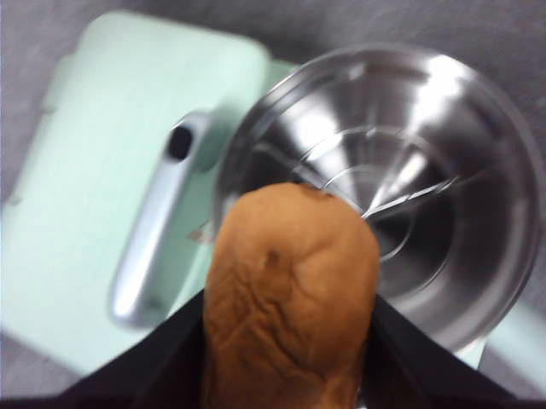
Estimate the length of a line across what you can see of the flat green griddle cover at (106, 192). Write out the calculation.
True size ≈ 25.9 cm
Opposite edges: (25, 343), (195, 27)
Apparent size = √((195 − 25)² + (343 − 27)²) = 359 px
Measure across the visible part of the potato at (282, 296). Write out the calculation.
True size ≈ 4.2 cm
Opposite edges: (204, 294), (374, 299)
Apparent size = √((374 − 204)² + (299 − 294)²) = 170 px
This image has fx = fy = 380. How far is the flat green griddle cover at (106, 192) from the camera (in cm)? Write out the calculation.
Distance from the camera = focal length × true size ÷ apparent size = 380 × 25.9 ÷ 359 = 27.4 cm
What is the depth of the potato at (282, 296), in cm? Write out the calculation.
Distance from the camera = focal length × true size ÷ apparent size = 380 × 4.2 ÷ 170 = 9.4 cm
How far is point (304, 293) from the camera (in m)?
0.09
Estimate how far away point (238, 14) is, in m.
0.37
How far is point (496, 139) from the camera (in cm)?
17.3
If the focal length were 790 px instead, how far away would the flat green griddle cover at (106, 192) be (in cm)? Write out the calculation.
Distance from the camera = focal length × true size ÷ apparent size = 790 × 25.9 ÷ 359 = 57.0 cm
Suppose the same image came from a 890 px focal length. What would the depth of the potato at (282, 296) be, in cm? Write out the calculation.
Distance from the camera = focal length × true size ÷ apparent size = 890 × 4.2 ÷ 170 = 22.0 cm
